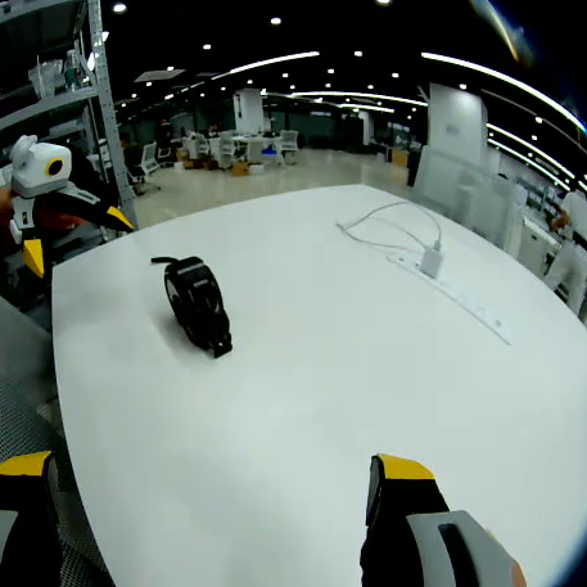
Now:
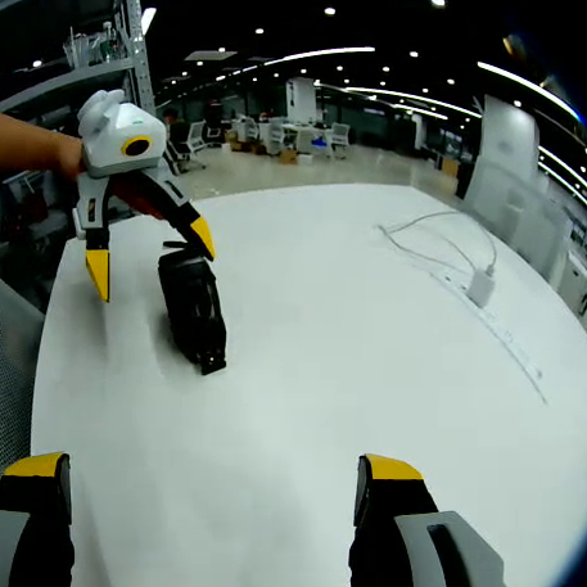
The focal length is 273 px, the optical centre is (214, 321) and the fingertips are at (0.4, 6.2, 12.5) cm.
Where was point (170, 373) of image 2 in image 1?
[186, 361]
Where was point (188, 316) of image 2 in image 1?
[194, 312]
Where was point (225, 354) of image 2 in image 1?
[231, 339]
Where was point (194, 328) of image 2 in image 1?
[204, 319]
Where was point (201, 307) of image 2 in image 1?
[210, 302]
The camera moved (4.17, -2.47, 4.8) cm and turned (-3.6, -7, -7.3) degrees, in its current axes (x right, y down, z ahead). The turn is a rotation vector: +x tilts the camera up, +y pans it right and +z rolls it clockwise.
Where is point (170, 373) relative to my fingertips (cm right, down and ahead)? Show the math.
Same point in image 1: (186, 361)
Lens distortion: small
Without the rotation = (186, 361) rotated by (3.6, 7, 7.3) degrees = (216, 342)
Disparity in x = 216 - 170 = 46 px
Pixels from centre = 216 - 214 = 2 px
Depth = (focal length * move right - pixels from centre * move ahead) / disparity = (273 * 4.17 - 2 * 4.8) / 46 = (1138.41 - 9.6) / 46 = 1128.81 / 46 = 24.5 cm
Right of the camera = (x - centre x) * depth / focal length = (170 - 214) * 24.5 / 273 = -3.9 cm
Down from the camera = (y - centre y) * depth / focal length = (373 - 321) * 24.5 / 273 = 4.7 cm
Offset = (right, down, depth) - fingertips = (-3.9, 4.7, 24.5) - (0.4, 6.2, 12.5) = (-4.3, -1.5, 12.0) cm
Between the fingers? no
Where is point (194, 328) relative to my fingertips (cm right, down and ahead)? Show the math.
Same point in image 1: (204, 319)
Lens distortion: small
Without the rotation = (204, 319) rotated by (3.6, 7, 7.3) degrees = (239, 303)
Disparity in x = 239 - 194 = 45 px
Pixels from centre = 239 - 214 = 25 px
Depth = (focal length * move right - pixels from centre * move ahead) / disparity = (273 * 4.17 - 25 * 4.8) / 45 = (1138.41 - 120) / 45 = 1018.41 / 45 = 22.6 cm
Right of the camera = (x - centre x) * depth / focal length = (194 - 214) * 22.6 / 273 = -1.7 cm
Down from the camera = (y - centre y) * depth / focal length = (328 - 321) * 22.6 / 273 = 0.6 cm
Offset = (right, down, depth) - fingertips = (-1.7, 0.6, 22.6) - (0.4, 6.2, 12.5) = (-2.1, -5.6, 10.1) cm
Between the fingers? no
